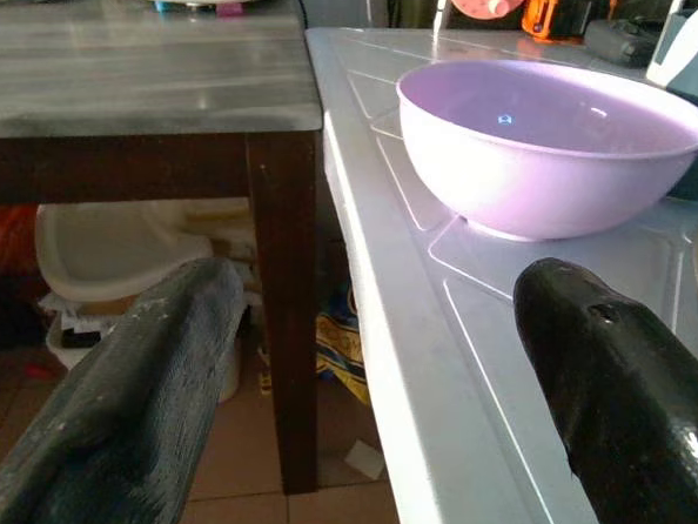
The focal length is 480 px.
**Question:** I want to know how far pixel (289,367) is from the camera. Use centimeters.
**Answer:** Approx. 60.3 centimeters

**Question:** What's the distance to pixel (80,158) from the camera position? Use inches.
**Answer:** Approx. 15.4 inches

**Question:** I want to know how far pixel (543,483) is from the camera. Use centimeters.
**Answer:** Approx. 13.2 centimeters

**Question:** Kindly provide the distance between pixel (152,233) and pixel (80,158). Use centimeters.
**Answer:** Approx. 55.5 centimeters

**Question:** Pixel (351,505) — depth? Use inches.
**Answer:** Approx. 32.2 inches

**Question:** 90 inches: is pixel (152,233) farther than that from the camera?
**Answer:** No

